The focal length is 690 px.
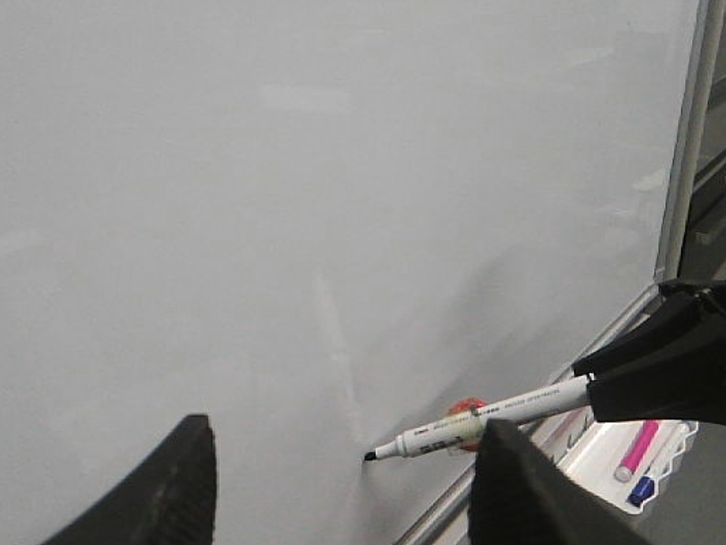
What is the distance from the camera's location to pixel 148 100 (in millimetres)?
232

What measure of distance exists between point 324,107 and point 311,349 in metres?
0.113

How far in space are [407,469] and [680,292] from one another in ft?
0.616

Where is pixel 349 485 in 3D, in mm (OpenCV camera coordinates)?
(-7, 117, 384)

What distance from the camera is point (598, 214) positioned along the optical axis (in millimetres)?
574

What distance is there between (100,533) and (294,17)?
23.3cm

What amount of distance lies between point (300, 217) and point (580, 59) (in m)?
0.274

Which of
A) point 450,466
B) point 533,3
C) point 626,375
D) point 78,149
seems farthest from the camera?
point 450,466

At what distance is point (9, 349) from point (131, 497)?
0.521ft

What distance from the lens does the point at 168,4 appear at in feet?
0.752

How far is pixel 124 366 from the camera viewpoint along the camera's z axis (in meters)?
0.252

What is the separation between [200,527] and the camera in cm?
10.1

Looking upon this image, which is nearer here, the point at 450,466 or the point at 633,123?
the point at 450,466

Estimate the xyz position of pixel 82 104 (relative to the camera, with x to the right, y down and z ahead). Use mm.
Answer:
(-88, -52, 215)

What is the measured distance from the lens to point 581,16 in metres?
0.460

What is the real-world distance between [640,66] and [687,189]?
203 millimetres

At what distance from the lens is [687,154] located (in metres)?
0.698

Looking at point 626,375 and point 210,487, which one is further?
point 626,375

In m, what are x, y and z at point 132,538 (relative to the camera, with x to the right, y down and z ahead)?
(-0.025, 0.029, 0.075)

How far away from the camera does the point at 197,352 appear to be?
0.908 feet

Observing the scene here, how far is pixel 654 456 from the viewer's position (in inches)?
27.07

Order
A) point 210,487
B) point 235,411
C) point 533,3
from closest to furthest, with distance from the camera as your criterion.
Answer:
point 210,487, point 235,411, point 533,3

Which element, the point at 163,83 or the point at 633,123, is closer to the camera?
the point at 163,83
